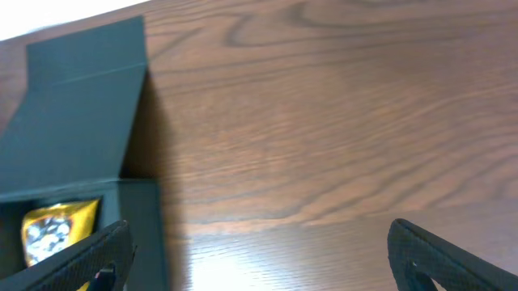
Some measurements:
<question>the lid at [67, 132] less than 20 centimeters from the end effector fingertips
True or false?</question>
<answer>false</answer>
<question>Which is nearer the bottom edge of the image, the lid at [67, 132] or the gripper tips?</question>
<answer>the gripper tips</answer>
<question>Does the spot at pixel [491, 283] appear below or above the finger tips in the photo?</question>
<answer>below</answer>
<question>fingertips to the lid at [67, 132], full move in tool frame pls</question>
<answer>left by 24.0 centimeters, down by 5.2 centimeters, forward by 23.1 centimeters</answer>
